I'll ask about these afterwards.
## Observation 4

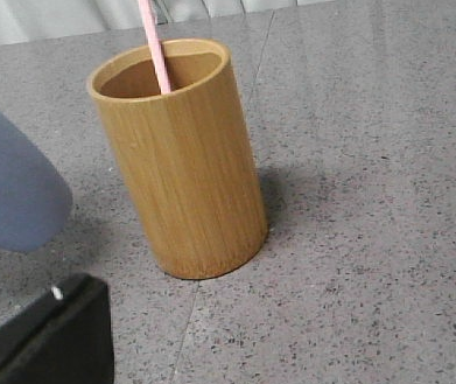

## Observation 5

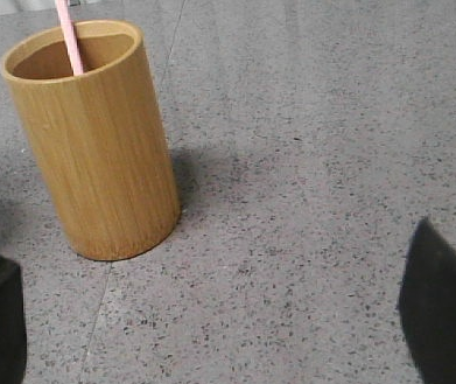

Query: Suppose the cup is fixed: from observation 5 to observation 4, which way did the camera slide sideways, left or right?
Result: Left.
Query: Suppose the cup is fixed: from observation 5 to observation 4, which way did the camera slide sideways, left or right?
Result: Left.
